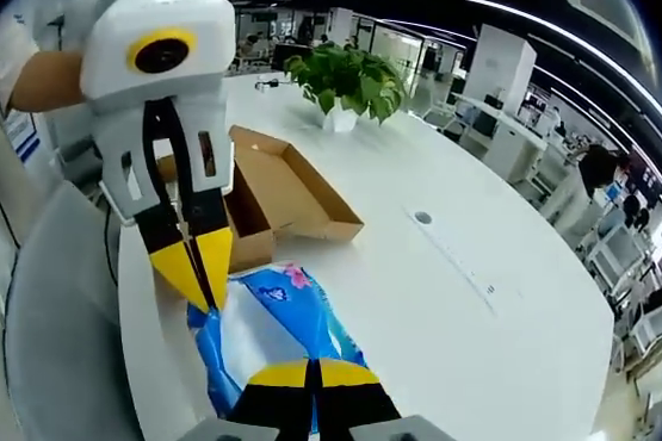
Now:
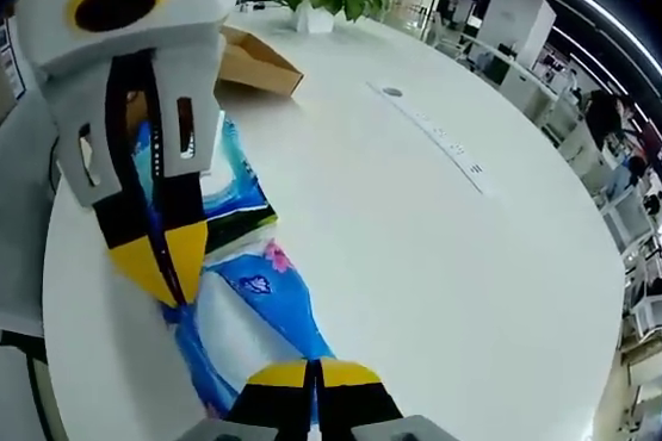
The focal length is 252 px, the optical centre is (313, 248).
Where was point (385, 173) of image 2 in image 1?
[430, 316]
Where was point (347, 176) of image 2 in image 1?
[406, 325]
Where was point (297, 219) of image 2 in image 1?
[379, 368]
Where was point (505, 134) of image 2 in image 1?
[510, 235]
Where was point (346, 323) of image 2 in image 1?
hidden
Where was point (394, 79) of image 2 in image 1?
[420, 193]
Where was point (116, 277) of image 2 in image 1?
hidden
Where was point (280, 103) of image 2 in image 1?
[340, 245]
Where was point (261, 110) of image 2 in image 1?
[326, 254]
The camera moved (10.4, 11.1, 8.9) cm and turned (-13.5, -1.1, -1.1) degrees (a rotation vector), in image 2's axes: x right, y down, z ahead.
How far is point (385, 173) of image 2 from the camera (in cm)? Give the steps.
Same point in image 1: (430, 316)
Lens distortion: too large to triangulate
Depth ≈ 27.2 cm
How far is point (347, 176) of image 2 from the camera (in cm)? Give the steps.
Same point in image 1: (406, 325)
Lens distortion: too large to triangulate
Depth ≈ 26.2 cm
